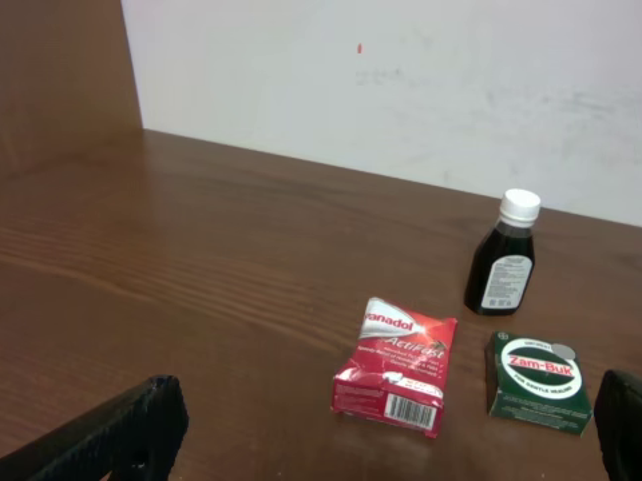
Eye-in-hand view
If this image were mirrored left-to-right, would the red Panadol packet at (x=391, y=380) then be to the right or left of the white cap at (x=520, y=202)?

right

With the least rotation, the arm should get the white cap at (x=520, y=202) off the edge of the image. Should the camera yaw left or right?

left

